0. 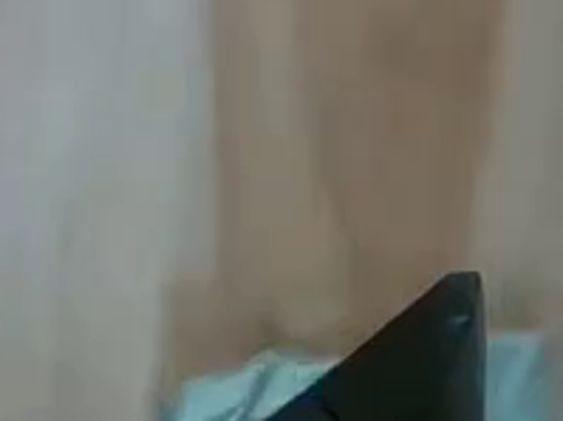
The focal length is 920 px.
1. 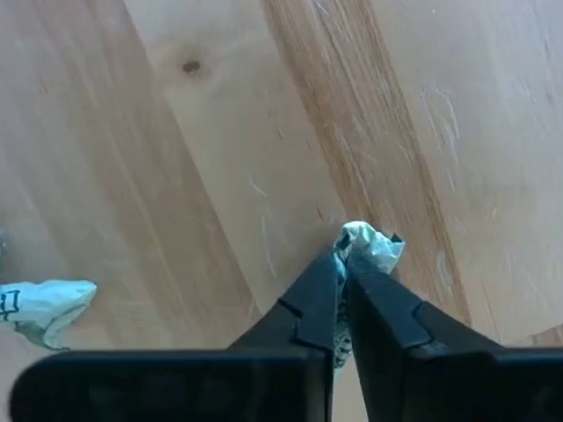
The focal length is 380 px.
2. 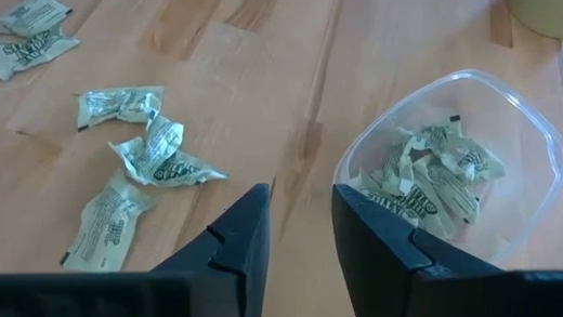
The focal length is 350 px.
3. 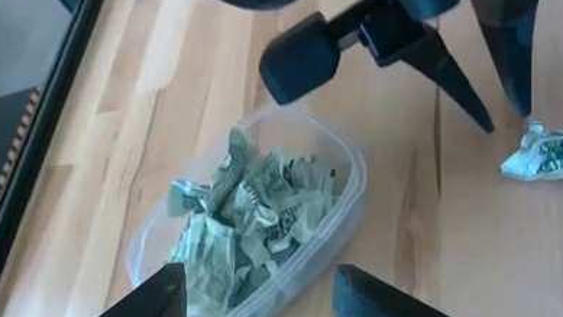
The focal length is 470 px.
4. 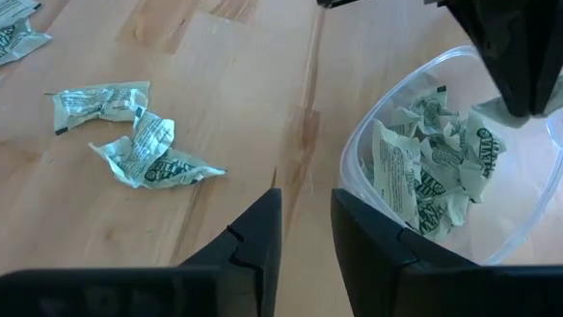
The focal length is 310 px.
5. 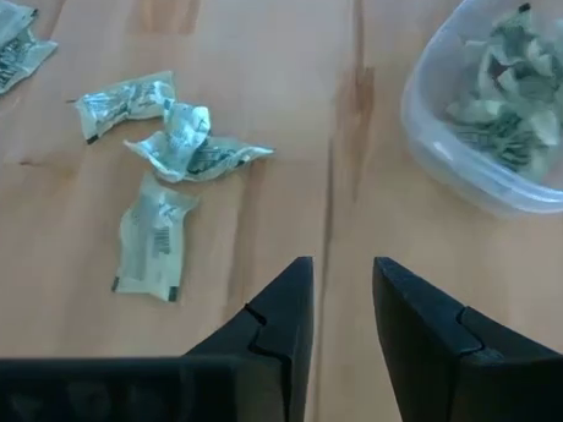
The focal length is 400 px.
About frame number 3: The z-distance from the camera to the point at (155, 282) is 9.0cm.
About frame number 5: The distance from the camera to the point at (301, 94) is 22.4cm.
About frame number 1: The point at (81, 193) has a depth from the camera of 10.5cm.
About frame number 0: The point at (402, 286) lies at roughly 13.3cm from the camera.
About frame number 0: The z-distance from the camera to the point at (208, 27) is 12.7cm.
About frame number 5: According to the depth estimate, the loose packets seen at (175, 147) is 19.9cm from the camera.
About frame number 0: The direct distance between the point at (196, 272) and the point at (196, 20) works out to 3.6cm.
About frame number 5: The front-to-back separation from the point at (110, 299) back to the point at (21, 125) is 3.8cm.
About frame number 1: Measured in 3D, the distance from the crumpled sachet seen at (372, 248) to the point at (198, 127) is 5.6cm.
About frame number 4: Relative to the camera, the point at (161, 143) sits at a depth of 18.2cm.
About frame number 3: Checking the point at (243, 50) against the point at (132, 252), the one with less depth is the point at (132, 252).
